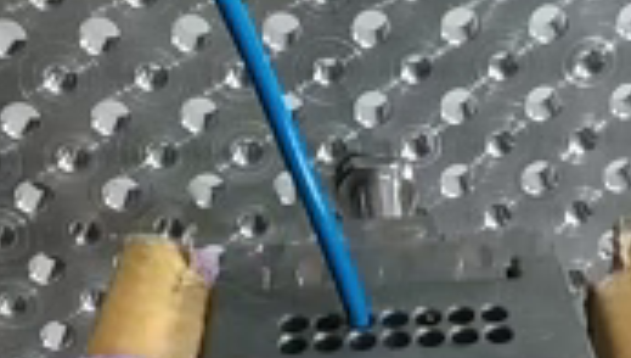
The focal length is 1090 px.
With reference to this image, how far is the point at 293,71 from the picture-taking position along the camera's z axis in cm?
24.8

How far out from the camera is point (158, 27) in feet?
0.797

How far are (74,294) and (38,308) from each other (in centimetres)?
1.0

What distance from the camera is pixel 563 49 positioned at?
245 millimetres

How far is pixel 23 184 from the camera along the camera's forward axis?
0.862 feet

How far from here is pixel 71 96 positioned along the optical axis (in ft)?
0.823

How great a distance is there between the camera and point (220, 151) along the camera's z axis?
258mm

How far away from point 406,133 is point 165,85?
2.21 inches

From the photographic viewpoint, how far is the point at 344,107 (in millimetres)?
252

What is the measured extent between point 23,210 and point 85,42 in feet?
0.151

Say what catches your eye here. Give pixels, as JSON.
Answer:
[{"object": "blue cable", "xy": [235, 16]}, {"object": "black connector block", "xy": [395, 330]}]

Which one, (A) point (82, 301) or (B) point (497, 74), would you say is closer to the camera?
(B) point (497, 74)

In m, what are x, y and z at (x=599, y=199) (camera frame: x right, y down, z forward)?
(0.069, 0.005, 0.264)

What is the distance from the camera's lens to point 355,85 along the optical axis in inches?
9.83

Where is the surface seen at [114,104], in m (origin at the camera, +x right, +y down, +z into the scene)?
(-0.045, -0.017, 0.252)

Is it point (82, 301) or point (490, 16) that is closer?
point (490, 16)

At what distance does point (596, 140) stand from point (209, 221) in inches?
3.72
